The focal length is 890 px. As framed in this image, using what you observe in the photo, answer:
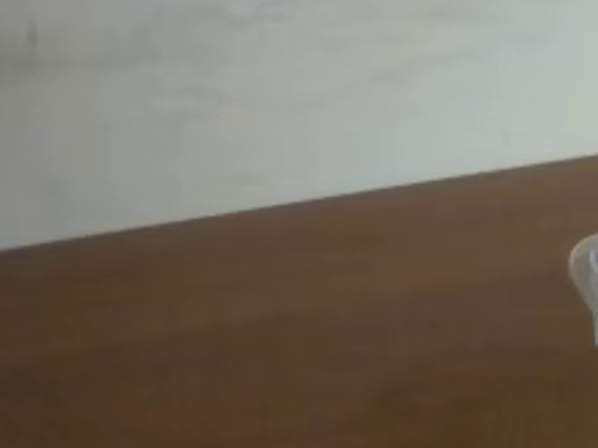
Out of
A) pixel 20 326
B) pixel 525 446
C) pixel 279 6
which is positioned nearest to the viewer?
pixel 525 446

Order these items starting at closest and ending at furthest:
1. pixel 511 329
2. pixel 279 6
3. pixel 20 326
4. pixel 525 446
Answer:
1. pixel 525 446
2. pixel 511 329
3. pixel 20 326
4. pixel 279 6

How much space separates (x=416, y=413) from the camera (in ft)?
1.30

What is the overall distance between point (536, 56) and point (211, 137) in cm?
22.6

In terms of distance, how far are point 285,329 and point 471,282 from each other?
10.6 centimetres

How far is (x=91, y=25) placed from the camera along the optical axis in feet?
1.93

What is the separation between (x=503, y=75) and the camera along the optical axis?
0.60 m

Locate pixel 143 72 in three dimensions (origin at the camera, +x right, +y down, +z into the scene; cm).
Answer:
(-9.5, -9.6, 60.1)

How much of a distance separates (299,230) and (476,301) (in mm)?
160

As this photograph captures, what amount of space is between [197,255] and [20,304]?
106 millimetres

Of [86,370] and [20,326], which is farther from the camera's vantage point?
[20,326]

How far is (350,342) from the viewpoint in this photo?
0.46m

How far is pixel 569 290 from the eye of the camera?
1.529 ft

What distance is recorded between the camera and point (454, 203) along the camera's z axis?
590 millimetres

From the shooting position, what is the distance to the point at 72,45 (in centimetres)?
59.3

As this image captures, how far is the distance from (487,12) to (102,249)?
0.30 metres

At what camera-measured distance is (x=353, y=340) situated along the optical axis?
463 millimetres

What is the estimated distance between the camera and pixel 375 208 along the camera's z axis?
607 millimetres

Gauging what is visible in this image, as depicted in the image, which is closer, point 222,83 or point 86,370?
point 86,370

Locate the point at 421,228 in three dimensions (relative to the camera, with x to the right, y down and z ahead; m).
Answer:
(0.080, 0.003, 0.569)

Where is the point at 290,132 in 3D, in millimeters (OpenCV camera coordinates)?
(-3, -61, 617)

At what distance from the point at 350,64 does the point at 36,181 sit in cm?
22.1

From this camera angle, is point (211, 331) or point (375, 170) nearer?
point (211, 331)
